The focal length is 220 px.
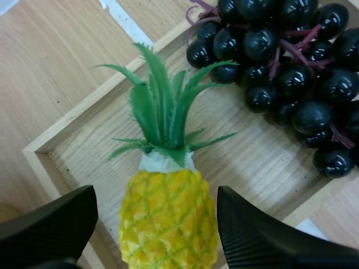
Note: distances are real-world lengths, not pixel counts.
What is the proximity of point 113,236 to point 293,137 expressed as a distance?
152mm

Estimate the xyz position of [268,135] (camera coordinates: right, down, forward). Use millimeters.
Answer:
(63, -1, 159)

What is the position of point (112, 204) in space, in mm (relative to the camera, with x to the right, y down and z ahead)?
(-54, 52, 168)

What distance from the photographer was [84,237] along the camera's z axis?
10.3 cm

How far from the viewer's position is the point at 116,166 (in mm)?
172

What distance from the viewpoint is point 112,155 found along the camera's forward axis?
6.80 inches

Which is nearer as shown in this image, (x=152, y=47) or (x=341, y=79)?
(x=341, y=79)

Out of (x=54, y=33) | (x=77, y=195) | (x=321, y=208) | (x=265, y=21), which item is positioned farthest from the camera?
(x=54, y=33)

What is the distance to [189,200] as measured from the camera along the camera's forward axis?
10.7 cm

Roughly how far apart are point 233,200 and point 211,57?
97mm

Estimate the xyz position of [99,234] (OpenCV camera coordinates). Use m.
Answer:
(-0.063, 0.075, 0.165)

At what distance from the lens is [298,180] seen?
15.1cm

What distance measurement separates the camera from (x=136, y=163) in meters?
0.170

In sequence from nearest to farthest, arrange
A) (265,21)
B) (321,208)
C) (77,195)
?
1. (77,195)
2. (265,21)
3. (321,208)

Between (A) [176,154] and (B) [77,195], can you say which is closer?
(B) [77,195]

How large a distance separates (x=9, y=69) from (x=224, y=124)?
0.699 ft

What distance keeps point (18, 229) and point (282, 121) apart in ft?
0.472

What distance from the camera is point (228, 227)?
0.319 ft

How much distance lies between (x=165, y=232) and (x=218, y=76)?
10.9 cm

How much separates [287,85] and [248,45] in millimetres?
33

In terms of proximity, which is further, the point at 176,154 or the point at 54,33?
the point at 54,33

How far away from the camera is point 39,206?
0.185 meters

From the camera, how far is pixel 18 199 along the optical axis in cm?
18.9
